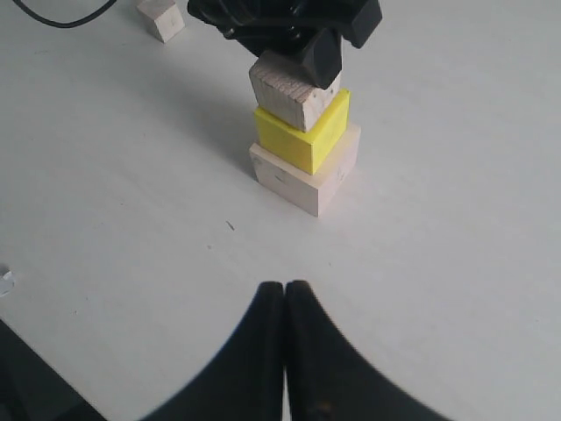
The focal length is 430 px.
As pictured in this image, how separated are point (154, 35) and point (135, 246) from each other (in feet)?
0.98

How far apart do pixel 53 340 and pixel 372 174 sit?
380 mm

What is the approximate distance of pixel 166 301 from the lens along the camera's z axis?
45.1 centimetres

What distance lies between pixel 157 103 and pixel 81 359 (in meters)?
0.31

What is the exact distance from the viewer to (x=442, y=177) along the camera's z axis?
0.48 metres

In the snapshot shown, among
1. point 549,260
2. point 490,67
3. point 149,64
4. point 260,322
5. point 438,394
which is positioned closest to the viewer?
point 260,322

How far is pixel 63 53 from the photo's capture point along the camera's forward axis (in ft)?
1.98

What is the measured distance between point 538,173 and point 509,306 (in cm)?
15.2

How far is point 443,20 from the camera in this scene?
0.57 meters

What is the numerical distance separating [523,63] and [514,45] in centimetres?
3.0

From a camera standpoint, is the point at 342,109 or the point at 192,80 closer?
the point at 342,109

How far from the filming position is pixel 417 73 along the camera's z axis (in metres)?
0.54

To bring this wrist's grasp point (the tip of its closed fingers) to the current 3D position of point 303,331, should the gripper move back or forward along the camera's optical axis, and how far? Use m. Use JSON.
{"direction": "back", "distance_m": 0.033}

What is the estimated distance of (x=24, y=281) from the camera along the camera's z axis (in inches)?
18.71

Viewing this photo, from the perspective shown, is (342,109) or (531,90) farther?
(531,90)

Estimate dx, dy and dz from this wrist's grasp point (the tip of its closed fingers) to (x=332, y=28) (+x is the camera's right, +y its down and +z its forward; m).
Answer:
(0.032, -0.135, 0.146)

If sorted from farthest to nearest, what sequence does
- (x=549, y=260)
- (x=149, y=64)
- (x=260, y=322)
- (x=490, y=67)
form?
(x=149, y=64) → (x=490, y=67) → (x=549, y=260) → (x=260, y=322)

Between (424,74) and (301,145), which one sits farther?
(424,74)

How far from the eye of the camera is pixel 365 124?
0.52 m

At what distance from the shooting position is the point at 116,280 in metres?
0.47

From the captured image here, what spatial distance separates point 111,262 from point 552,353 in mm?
445

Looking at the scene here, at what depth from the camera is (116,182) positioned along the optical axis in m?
0.51

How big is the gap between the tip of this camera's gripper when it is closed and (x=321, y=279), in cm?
33.2

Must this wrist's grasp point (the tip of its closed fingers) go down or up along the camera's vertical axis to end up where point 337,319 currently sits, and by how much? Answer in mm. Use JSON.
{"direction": "down", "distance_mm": 91}

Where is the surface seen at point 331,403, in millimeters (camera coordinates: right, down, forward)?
(8, 30, 63)

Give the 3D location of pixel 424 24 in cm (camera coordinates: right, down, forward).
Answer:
(19.1, -22.1, 56.9)

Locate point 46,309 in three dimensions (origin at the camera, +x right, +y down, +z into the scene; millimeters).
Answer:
(-245, 122, 460)
